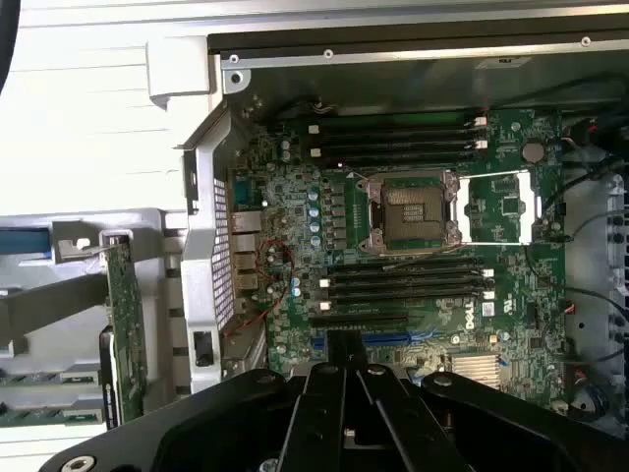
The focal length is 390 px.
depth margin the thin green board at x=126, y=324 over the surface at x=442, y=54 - 11.4 centimeters
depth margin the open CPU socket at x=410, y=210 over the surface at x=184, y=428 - 27.2 centimeters
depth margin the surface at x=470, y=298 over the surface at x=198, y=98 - 15.7 centimeters
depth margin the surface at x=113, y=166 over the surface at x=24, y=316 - 10.7 centimeters
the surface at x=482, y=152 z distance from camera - 34.9 centimeters
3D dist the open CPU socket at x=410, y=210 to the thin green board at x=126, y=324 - 26.5 centimeters
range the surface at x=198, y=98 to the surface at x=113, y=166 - 21.6 centimeters
